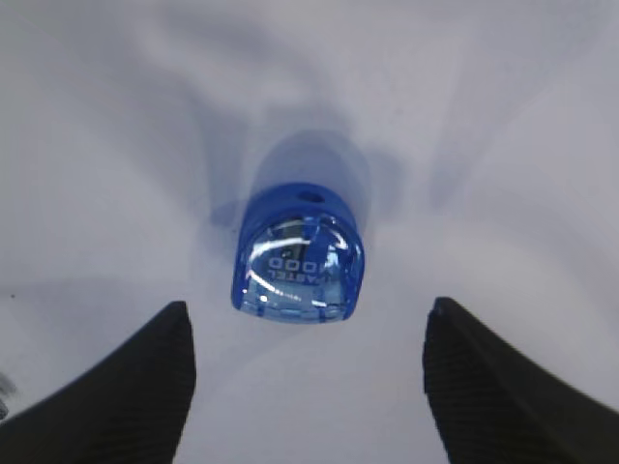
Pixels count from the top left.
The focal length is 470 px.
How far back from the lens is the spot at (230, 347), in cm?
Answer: 16.3 cm.
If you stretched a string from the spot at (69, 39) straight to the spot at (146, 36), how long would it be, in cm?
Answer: 1.9 cm.
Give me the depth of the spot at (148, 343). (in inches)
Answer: 3.7 in.
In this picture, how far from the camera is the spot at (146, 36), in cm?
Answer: 11.9 cm.
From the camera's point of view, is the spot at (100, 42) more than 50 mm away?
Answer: Yep.
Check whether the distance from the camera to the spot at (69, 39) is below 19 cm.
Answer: Yep.
